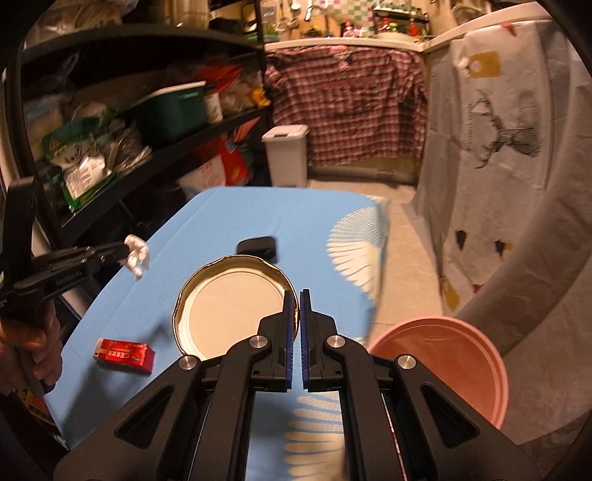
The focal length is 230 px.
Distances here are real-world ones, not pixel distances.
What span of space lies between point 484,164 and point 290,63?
101.3 centimetres

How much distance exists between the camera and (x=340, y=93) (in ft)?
3.09

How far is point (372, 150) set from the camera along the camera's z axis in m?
1.09

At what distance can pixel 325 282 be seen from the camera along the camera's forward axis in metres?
0.32

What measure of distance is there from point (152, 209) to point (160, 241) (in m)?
0.28

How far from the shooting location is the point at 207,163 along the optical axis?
72.9 cm

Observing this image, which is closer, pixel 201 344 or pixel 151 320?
pixel 201 344

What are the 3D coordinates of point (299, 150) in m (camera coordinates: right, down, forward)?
(0.017, -0.428, 1.001)

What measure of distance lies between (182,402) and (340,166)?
1353 millimetres

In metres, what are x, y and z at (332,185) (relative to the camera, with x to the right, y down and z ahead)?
(0.208, -0.325, 1.257)

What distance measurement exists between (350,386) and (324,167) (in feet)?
4.38

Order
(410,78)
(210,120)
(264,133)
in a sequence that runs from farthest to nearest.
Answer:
(264,133) > (410,78) > (210,120)

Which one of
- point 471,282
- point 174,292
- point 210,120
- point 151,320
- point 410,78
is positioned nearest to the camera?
point 151,320

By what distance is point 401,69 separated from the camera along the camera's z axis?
74.5cm

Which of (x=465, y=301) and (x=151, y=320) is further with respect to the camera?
(x=465, y=301)

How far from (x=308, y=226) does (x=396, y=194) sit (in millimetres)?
915

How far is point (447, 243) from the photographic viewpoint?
1.884 feet

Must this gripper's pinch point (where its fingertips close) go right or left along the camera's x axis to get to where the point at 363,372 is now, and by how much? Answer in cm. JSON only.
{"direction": "right", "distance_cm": 2.0}

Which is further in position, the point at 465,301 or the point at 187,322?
the point at 465,301

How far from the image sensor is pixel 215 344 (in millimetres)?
117

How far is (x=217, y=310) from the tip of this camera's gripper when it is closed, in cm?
5.0

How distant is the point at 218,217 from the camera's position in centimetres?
48.3

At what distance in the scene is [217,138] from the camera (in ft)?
2.68

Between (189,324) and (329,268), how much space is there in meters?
0.25

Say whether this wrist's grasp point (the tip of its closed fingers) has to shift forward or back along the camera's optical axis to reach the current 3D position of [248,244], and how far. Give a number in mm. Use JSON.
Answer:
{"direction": "forward", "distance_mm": 223}

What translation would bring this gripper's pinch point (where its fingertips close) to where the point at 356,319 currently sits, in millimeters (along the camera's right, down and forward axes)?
(74, 60, 137)

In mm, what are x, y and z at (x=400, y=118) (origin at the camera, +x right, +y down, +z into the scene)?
(528, -625, 930)
